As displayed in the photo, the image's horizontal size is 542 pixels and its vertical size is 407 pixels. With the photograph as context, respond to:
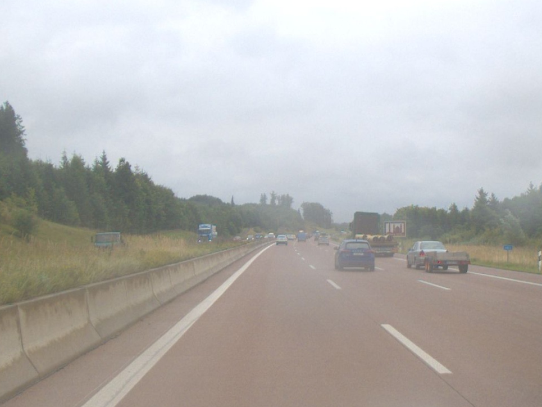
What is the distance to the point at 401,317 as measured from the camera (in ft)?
59.0

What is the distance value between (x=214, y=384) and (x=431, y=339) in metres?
5.48

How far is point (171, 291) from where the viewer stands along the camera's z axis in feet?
74.2

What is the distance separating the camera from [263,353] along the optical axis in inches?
482

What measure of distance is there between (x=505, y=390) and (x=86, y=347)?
554 centimetres

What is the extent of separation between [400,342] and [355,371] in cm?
310

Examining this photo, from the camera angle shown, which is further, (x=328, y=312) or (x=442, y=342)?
(x=328, y=312)

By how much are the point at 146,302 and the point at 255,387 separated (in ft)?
30.7

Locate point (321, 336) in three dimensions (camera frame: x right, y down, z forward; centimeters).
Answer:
(81, 203, 1441)

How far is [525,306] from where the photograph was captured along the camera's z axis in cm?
2123

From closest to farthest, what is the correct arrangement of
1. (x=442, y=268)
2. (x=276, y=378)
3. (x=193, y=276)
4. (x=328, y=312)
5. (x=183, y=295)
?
(x=276, y=378) < (x=328, y=312) < (x=183, y=295) < (x=193, y=276) < (x=442, y=268)

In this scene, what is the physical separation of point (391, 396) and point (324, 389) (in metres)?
0.77

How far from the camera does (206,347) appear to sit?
13.0m

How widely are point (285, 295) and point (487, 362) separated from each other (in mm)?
13388

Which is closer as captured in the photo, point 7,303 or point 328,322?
point 7,303

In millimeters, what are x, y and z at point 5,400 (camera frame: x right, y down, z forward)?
(-2456, 1735, 8410)

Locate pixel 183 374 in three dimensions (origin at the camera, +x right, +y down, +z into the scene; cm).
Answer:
(-99, 185, 1030)

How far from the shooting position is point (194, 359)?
11.7m

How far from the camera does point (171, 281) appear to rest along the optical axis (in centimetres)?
2334

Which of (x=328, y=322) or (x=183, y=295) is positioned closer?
(x=328, y=322)

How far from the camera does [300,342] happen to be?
13643mm

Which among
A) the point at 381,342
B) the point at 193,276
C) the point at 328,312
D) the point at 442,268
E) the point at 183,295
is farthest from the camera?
the point at 442,268

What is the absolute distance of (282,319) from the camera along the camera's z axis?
1756cm
